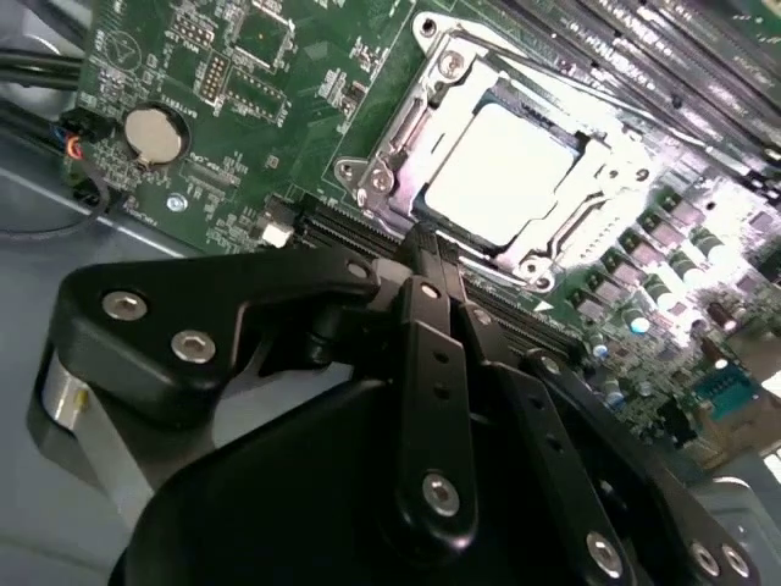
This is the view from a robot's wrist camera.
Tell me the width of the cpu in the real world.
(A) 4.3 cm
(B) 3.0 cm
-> A
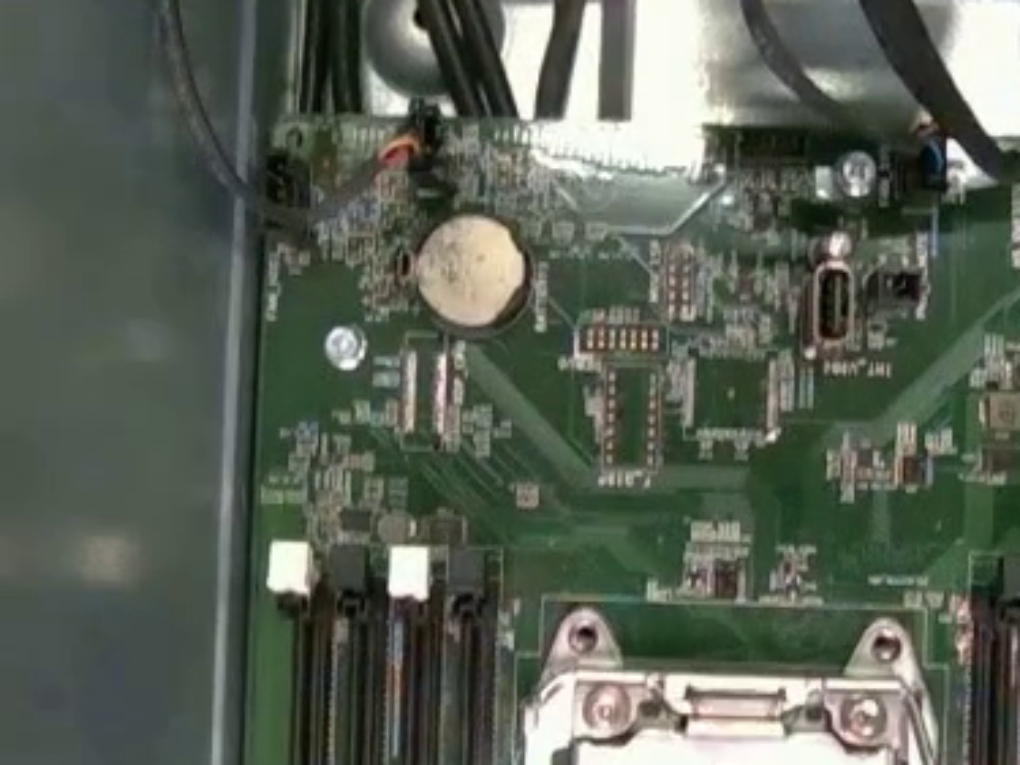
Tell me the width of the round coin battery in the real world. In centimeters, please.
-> 2.1 cm
